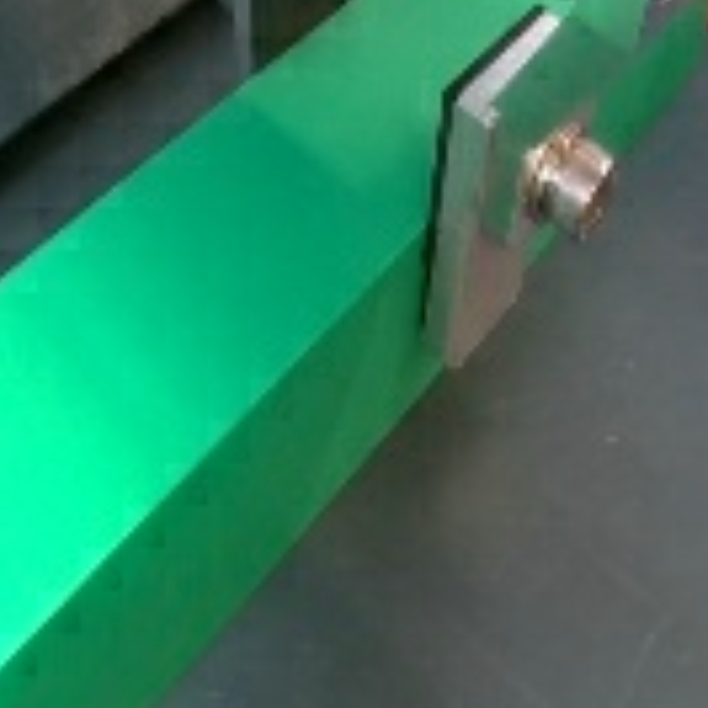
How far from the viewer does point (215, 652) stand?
0.13 m

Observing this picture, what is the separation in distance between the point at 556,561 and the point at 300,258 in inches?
2.21

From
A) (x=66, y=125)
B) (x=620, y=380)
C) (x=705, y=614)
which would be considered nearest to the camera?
(x=705, y=614)

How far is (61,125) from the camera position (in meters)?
0.19

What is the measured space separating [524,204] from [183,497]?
0.06 metres

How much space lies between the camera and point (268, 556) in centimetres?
13.2

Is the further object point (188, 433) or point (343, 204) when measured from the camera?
point (343, 204)

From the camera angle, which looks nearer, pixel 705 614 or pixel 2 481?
pixel 2 481

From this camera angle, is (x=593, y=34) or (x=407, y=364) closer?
(x=593, y=34)

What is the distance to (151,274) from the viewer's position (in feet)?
0.43

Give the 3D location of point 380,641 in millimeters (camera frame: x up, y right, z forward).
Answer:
(-34, 4, 130)

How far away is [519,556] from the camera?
5.45 inches

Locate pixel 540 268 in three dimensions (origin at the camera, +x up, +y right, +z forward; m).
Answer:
(0.013, 0.037, 0.170)

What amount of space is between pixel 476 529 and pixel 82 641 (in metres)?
0.07

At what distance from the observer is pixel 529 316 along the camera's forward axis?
16.4 cm

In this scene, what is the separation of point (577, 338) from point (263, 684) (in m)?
0.08

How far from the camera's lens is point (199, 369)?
4.88 inches

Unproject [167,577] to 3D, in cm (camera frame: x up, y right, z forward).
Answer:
(-2.5, -2.8, 12.4)

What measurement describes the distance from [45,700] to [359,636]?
47 millimetres

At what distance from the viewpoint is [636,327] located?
0.16 meters

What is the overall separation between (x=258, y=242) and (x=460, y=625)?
0.185 feet

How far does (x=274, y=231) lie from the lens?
138 millimetres

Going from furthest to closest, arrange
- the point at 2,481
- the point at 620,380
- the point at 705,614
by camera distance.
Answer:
the point at 620,380, the point at 705,614, the point at 2,481
